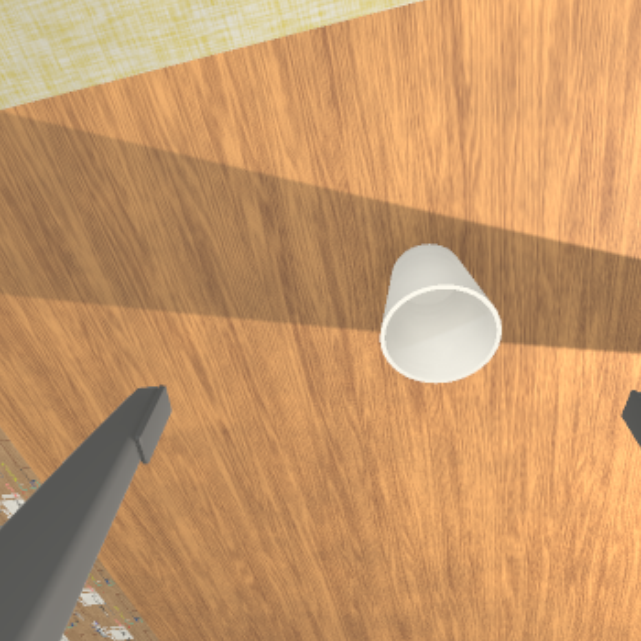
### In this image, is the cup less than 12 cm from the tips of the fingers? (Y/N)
N

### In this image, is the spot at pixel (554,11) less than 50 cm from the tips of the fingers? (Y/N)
Y

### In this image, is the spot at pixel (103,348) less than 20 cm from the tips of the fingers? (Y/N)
N

